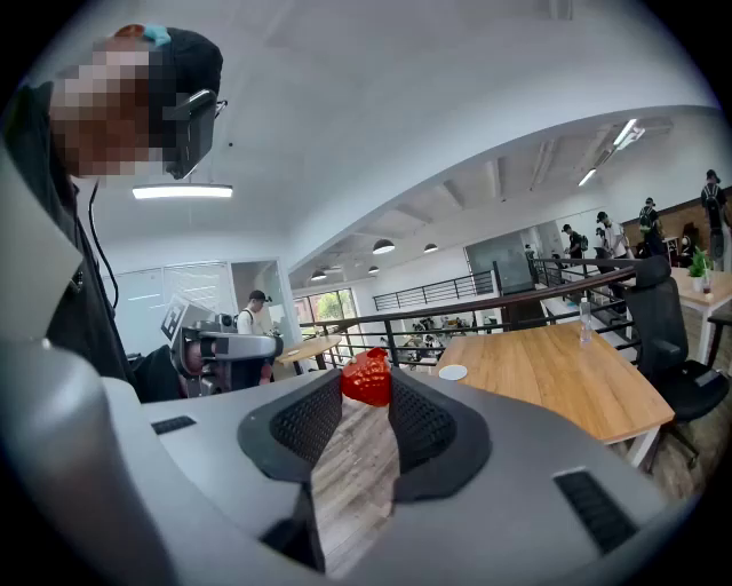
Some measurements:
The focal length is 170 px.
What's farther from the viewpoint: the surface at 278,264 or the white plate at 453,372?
the surface at 278,264

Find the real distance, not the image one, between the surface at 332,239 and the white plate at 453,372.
1.75 m

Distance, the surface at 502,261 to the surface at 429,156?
4.72 m

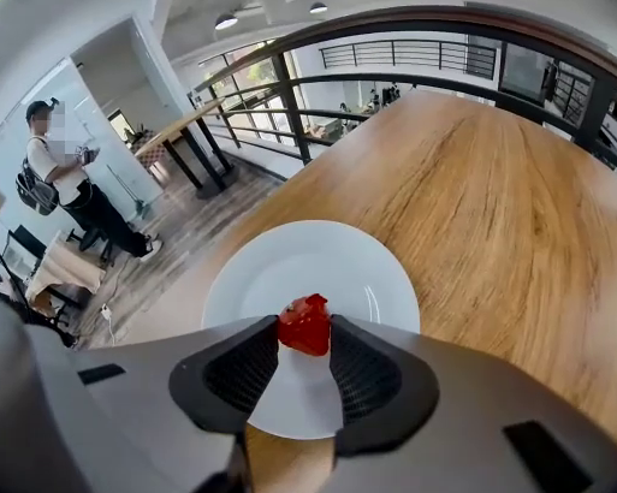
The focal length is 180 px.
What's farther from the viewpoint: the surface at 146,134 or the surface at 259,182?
the surface at 146,134

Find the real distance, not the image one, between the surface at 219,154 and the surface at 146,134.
2.06 m

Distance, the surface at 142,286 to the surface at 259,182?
1.40 m

